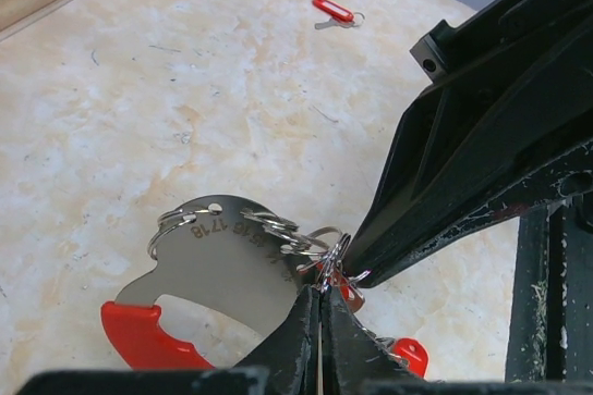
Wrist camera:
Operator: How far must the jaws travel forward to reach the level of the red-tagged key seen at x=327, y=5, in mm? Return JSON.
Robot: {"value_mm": 409}
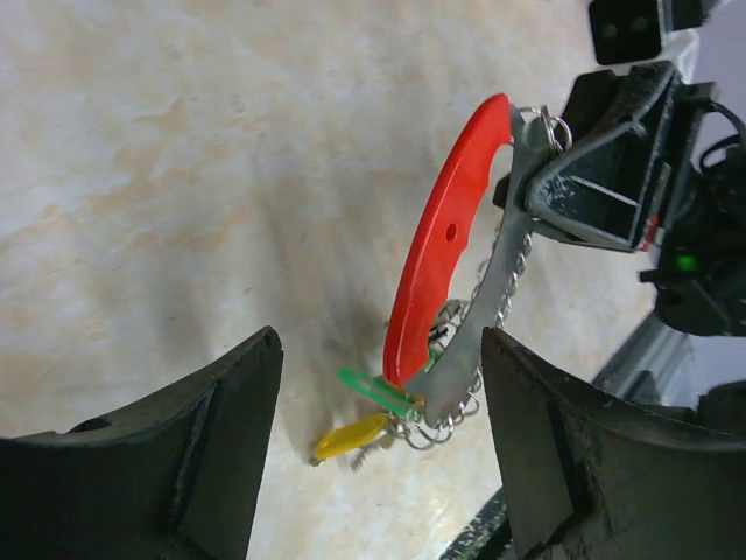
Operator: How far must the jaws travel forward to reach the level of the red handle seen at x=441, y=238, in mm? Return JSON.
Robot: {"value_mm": 35}
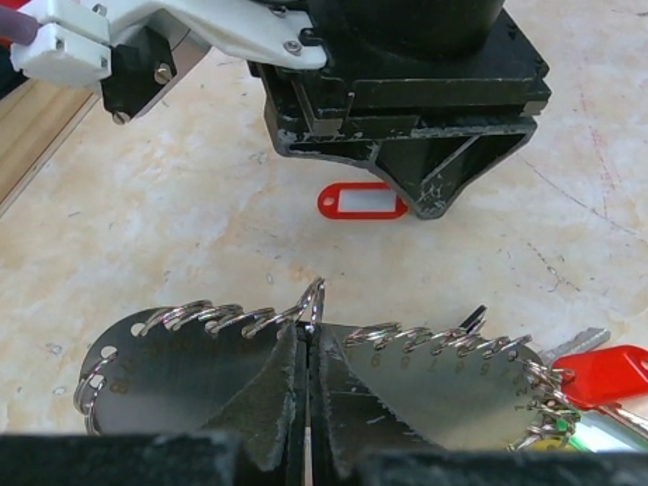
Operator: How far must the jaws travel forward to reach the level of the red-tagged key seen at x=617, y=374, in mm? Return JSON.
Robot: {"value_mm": 23}
